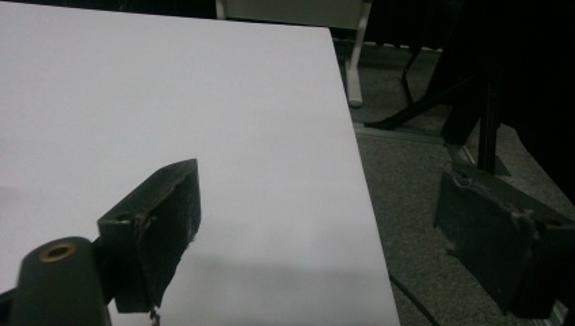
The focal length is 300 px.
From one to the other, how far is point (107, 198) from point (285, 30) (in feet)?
0.994

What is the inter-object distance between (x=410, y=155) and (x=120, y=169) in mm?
1228

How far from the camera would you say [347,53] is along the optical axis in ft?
6.164

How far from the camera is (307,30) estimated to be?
1.240 feet

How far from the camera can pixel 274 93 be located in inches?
9.99

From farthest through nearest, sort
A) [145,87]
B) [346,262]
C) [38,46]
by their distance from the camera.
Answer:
[38,46], [145,87], [346,262]

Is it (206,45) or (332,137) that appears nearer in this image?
(332,137)

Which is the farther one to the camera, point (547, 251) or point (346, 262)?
point (346, 262)

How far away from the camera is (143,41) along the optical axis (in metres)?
0.318

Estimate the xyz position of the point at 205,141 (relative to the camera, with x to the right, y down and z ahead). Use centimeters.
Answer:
(-5.4, -1.5, 19.9)

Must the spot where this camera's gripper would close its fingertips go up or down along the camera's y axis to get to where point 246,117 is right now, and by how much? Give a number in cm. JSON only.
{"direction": "up", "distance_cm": 4.3}

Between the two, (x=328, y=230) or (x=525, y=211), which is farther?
(x=328, y=230)

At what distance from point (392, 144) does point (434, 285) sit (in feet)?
2.062

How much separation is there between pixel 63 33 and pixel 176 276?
0.337 meters

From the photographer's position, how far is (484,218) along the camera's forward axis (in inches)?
2.89

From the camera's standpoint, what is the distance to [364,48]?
6.756 ft

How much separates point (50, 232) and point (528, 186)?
145.5 centimetres

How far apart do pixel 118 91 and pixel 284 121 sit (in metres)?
0.139

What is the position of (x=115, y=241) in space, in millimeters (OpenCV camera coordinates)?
(-35, 16, 60)

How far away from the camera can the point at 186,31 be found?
347mm

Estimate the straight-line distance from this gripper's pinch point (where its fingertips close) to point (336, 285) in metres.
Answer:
0.051

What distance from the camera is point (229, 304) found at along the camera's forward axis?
122 mm

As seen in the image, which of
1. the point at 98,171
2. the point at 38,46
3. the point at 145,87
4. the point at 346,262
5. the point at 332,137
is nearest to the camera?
the point at 346,262

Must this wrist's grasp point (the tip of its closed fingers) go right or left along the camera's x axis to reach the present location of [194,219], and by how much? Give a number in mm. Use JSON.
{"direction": "left", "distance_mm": 38}

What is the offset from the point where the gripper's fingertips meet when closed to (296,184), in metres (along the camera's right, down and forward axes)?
(-0.003, 0.004, 0.063)

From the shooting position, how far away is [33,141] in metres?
0.186

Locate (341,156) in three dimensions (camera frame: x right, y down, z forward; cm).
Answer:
(3.6, -0.5, 19.6)
